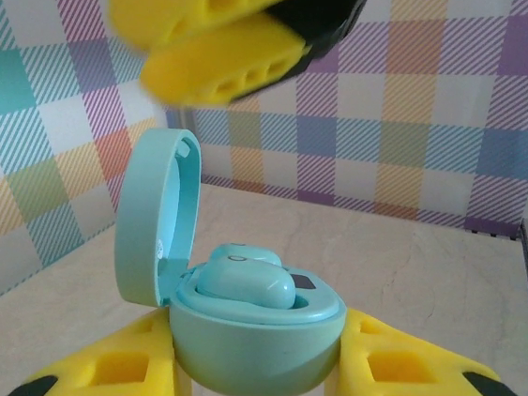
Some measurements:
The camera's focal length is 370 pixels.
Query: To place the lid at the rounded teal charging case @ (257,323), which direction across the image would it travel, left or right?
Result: right
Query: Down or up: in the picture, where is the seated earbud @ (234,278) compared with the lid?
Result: down
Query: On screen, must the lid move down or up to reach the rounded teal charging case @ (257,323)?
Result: down
